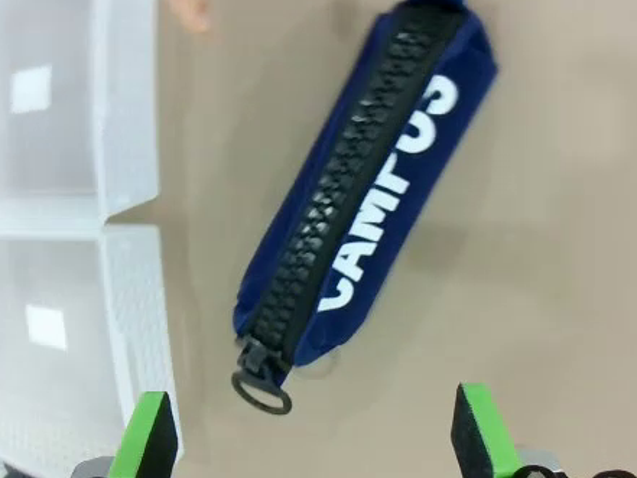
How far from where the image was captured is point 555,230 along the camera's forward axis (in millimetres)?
287

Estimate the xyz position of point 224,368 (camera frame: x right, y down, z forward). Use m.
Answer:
(-0.069, 0.096, 0.376)

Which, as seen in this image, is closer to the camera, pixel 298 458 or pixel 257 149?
pixel 257 149

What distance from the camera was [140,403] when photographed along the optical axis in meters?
0.124

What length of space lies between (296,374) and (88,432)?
22.2 centimetres

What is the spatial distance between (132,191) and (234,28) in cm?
12.7

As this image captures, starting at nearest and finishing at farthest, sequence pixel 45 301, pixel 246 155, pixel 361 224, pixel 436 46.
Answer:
1. pixel 436 46
2. pixel 361 224
3. pixel 246 155
4. pixel 45 301

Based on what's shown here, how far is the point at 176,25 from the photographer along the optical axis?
338 mm

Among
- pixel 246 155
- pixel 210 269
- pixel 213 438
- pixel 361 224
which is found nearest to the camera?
pixel 361 224

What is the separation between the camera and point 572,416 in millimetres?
302

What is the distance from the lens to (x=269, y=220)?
342 mm

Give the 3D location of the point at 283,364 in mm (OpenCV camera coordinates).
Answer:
(-18, 66, 270)

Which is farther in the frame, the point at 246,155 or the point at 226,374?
the point at 226,374

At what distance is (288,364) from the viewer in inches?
10.55

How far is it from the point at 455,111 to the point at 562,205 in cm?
8.3

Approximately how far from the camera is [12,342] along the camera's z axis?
1.477ft

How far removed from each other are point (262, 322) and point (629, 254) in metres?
0.216

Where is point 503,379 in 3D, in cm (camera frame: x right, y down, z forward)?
(11.8, 8.9, 31.2)

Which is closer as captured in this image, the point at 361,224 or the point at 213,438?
the point at 361,224

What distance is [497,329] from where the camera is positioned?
1.012ft

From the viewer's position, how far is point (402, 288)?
1.058 ft

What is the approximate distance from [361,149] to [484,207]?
4.48 inches

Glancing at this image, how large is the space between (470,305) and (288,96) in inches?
6.79
